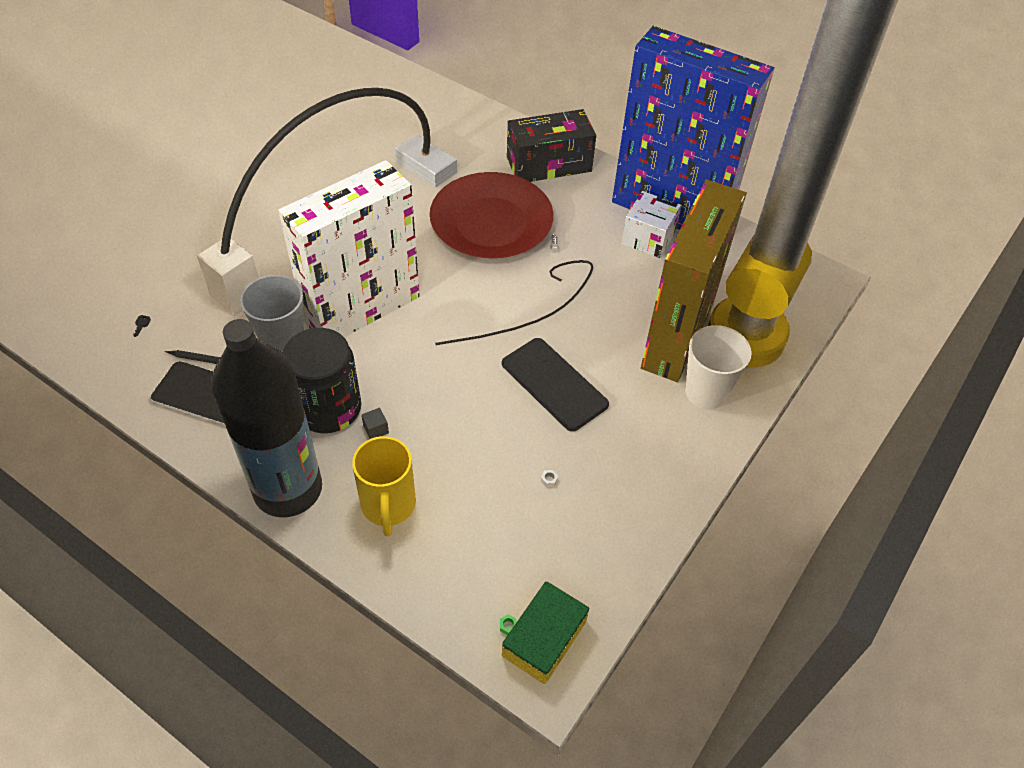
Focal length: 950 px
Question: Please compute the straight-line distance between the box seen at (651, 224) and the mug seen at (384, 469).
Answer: 0.56 meters

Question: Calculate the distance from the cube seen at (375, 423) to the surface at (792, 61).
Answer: 2.29 meters

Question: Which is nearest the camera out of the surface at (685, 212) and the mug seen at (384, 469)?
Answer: the mug seen at (384, 469)

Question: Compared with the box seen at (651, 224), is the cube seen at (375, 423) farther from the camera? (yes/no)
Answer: no

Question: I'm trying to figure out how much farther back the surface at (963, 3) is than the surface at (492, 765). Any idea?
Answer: 1.51 meters

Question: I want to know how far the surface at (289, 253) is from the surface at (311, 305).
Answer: 0.08 meters

